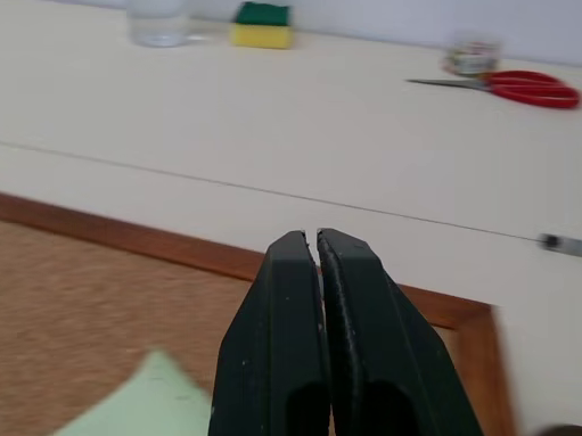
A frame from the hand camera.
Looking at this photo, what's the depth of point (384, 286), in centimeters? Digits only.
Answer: 7.2
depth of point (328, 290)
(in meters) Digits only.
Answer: 0.078
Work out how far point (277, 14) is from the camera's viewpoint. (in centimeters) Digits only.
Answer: 50.0
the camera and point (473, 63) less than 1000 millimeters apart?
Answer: yep
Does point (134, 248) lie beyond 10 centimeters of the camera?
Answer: yep
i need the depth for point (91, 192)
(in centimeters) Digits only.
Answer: 25.0
